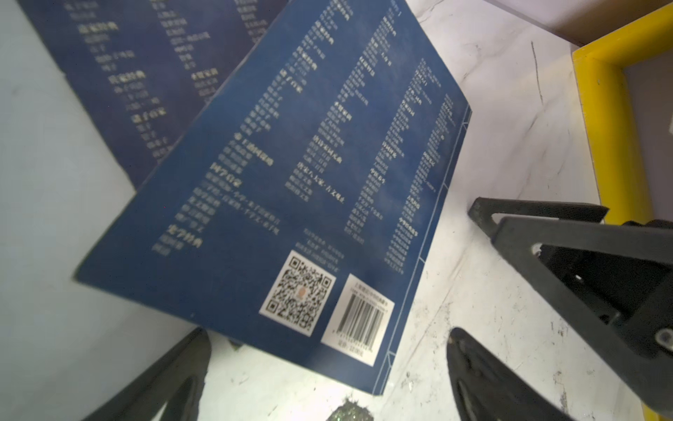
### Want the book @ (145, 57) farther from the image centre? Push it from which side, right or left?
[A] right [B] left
A

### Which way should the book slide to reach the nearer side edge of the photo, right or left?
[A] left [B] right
A

